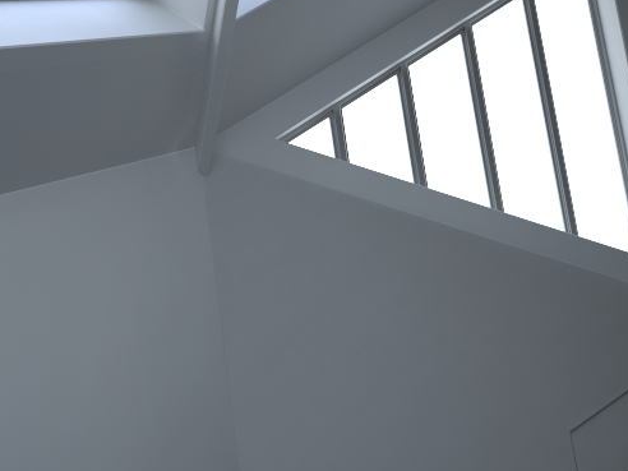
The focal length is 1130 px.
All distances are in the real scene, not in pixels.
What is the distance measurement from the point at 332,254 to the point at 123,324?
13.1ft

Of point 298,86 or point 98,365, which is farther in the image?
point 298,86

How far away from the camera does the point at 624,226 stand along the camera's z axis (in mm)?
19476

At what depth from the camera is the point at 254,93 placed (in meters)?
16.7

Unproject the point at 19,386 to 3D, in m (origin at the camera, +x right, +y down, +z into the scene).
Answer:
(-3.22, 1.65, 12.18)

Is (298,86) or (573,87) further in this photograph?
(573,87)

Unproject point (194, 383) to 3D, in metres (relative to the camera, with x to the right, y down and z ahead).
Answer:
(-1.61, 2.00, 15.20)

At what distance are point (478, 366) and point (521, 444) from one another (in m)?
1.32

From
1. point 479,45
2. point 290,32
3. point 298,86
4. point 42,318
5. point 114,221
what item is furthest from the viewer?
point 479,45

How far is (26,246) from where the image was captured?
41.9ft

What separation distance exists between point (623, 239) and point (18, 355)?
11.1 m

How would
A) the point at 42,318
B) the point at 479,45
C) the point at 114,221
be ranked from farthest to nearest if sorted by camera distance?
the point at 479,45 → the point at 114,221 → the point at 42,318

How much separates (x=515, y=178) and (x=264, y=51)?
16.9 ft

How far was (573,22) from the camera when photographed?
20.1 m

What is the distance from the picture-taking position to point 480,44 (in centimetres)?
1940

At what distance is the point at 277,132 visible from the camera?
56.1ft

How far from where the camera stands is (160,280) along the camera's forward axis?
1500 cm

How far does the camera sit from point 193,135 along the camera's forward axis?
16282 mm

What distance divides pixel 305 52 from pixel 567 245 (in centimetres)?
521

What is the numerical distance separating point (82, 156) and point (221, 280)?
325 centimetres

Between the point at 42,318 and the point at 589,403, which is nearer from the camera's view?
the point at 42,318

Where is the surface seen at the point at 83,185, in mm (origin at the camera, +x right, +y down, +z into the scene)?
(-2901, -628, 14089)

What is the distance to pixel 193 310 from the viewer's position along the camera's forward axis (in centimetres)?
1556
